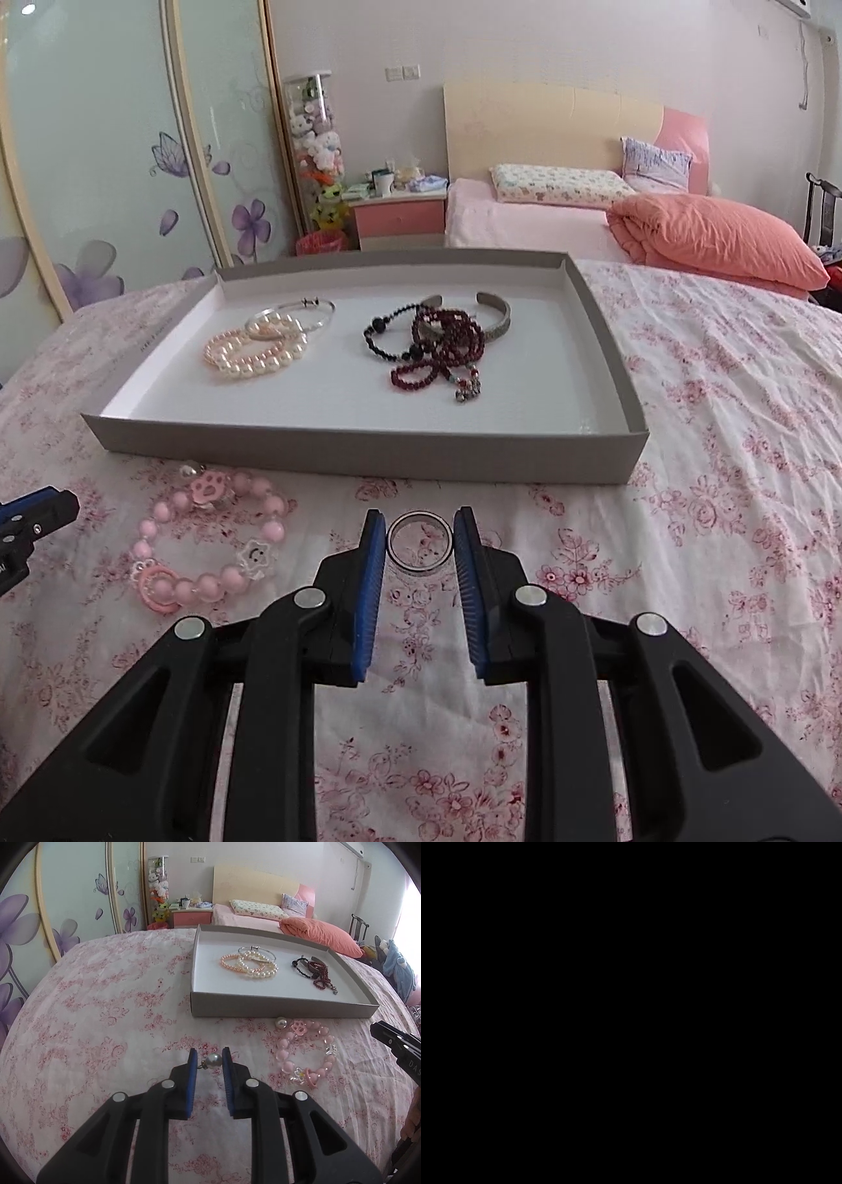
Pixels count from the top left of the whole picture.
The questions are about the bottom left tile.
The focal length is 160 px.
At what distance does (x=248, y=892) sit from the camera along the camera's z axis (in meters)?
1.581

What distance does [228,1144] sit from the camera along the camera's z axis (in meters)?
0.092

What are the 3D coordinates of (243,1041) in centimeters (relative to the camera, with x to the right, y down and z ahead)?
(3.4, 2.8, 15.6)

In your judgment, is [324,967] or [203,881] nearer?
[324,967]

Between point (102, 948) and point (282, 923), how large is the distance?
154.2 cm

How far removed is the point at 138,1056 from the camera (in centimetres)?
13.8

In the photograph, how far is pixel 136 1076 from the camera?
0.410 ft

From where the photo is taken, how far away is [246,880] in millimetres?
1457

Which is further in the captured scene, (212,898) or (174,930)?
(212,898)

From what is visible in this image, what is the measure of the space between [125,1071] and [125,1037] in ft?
0.126

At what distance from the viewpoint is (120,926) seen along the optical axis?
113.7 centimetres

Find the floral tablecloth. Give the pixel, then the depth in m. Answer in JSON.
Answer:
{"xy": [104, 1026], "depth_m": 0.156}

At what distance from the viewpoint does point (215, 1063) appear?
0.395ft

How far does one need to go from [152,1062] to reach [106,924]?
1.371m

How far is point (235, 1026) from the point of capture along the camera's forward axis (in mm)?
168

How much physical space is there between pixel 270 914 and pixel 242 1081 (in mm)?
1872

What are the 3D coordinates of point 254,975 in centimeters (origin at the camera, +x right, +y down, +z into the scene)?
(6.5, -5.5, 22.0)

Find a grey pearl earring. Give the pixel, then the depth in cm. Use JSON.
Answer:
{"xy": [212, 1060], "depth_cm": 12.0}

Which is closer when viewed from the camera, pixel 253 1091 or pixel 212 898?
pixel 253 1091
